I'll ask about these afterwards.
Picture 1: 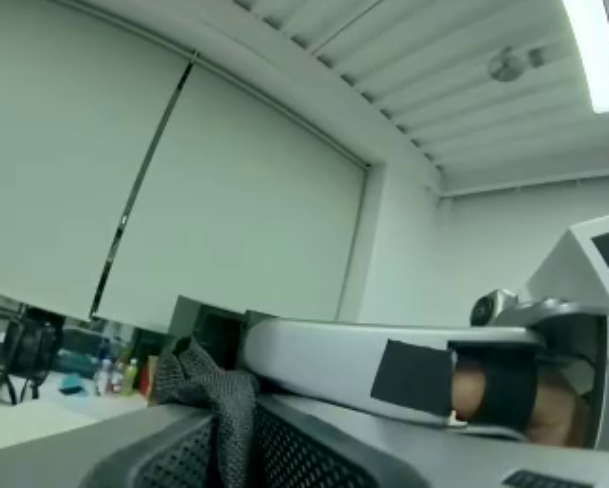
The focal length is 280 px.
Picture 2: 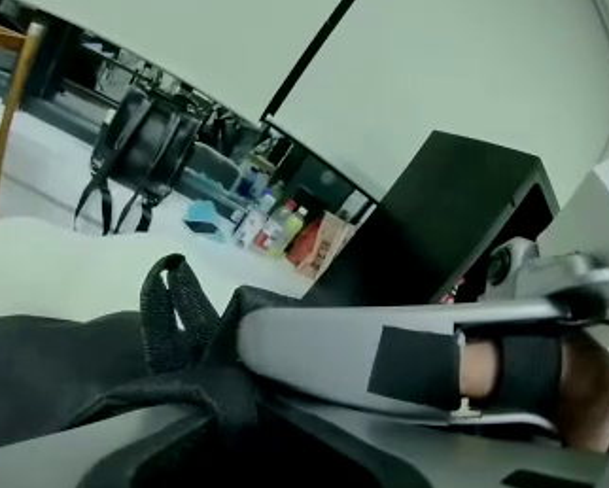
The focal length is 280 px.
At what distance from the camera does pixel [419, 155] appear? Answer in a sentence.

It's 766 millimeters away.

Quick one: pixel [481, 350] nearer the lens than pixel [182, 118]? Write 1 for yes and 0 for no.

1

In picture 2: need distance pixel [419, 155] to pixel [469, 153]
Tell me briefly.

Around 161 millimeters.

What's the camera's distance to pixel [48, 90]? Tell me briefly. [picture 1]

Maybe 1018 millimeters.

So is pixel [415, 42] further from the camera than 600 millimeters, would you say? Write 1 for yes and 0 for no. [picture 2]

1

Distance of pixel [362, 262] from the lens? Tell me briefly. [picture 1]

Somewhere near 2243 millimeters.

